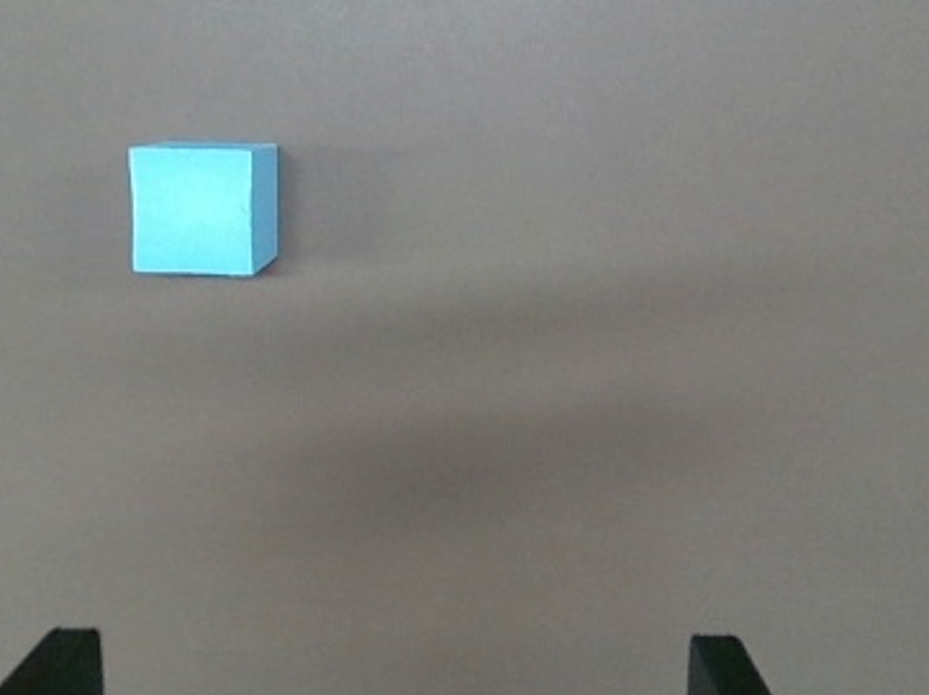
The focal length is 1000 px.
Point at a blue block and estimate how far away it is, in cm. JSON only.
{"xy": [206, 196], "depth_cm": 47.7}
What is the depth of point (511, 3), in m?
0.517
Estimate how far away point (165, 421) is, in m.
0.566
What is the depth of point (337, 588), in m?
0.584
